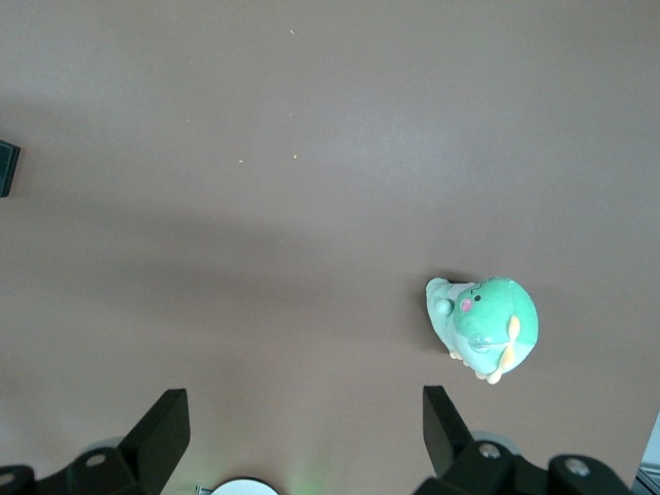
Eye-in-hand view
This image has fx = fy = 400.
Need depth of the spot at (500, 282) from the camera. In millimeters, please.

It's 496 millimetres away.

Need depth of the spot at (335, 84) from the camera. In millimeters, please.

It's 593 millimetres away.

Need depth of the spot at (298, 149) from the camera. In millimeters, please.

It's 609 millimetres away.

Need depth of the spot at (358, 421) from the camera. In millimeters, please.

It's 688 millimetres away.

Need depth of the spot at (599, 345) from the camera. In millimeters, please.

It's 666 millimetres away.

Need depth of the spot at (196, 468) from the camera. In millimeters, please.

It's 702 millimetres away.

Can you tell how far the spot at (26, 196) is from the camera? In millimeters, please.

Roughly 619 millimetres from the viewpoint.

